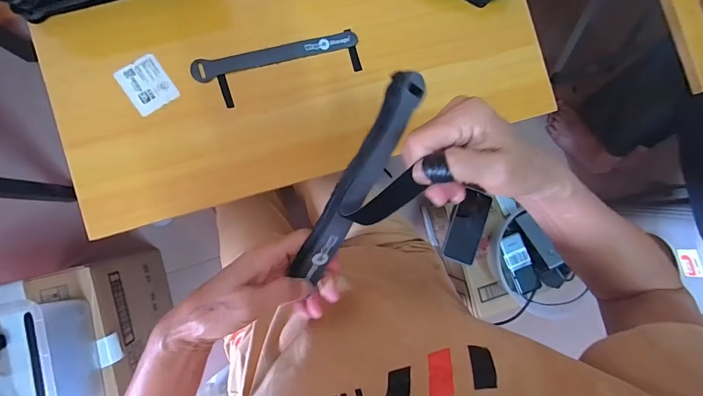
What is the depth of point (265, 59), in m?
0.42
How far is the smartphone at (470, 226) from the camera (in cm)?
77.4
